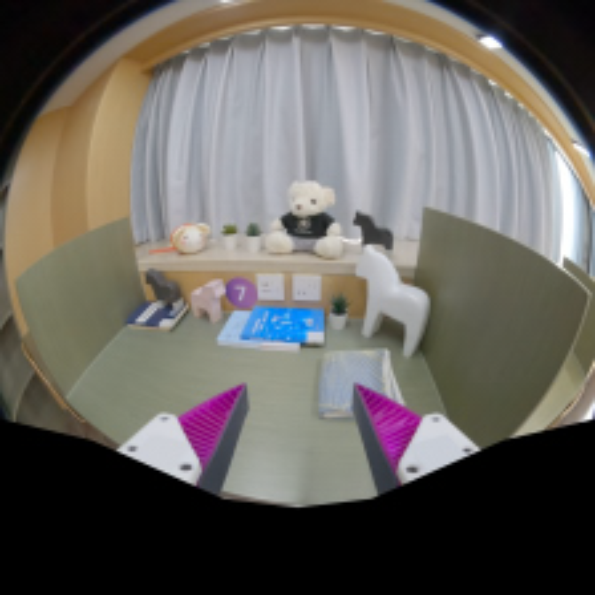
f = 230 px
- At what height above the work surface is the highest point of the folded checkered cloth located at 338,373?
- 2.1 cm
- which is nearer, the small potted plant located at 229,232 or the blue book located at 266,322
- the blue book
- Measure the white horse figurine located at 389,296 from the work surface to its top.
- 23.9 cm
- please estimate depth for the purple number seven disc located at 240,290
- 77.5 cm
